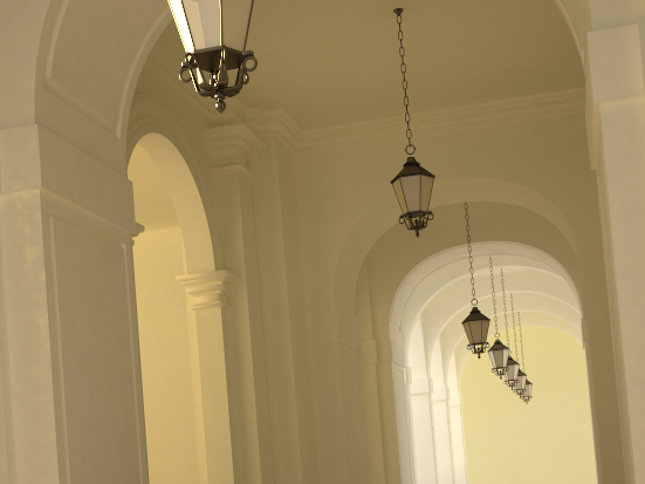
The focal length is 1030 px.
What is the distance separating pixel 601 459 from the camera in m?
14.1

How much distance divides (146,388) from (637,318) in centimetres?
1568

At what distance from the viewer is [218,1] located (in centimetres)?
497

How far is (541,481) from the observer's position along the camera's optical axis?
129 feet

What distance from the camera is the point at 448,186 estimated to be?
15.5 metres

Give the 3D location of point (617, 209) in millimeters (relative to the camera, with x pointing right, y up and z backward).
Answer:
(1711, 186, -6017)

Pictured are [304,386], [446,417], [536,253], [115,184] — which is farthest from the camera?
[446,417]

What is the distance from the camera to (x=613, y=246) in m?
5.98

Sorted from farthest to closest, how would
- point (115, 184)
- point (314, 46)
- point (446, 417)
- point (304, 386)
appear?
1. point (446, 417)
2. point (304, 386)
3. point (314, 46)
4. point (115, 184)

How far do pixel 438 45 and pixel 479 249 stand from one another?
762cm

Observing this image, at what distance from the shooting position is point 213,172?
14031 millimetres

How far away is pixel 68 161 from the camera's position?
737 centimetres

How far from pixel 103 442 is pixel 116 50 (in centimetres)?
296

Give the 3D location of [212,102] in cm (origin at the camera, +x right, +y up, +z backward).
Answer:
(-144, 179, -1406)

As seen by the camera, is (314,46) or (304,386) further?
(304,386)

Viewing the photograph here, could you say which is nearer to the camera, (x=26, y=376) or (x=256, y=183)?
(x=26, y=376)

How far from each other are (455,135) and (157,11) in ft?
24.8

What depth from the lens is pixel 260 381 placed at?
44.7 feet

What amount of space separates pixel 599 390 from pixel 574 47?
452 centimetres

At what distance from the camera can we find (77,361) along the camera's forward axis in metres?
7.07

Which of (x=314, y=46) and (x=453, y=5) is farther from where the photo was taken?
(x=314, y=46)

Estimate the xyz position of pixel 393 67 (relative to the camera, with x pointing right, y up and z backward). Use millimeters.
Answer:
(909, 2161, -13501)

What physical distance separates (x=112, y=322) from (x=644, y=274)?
3.89m
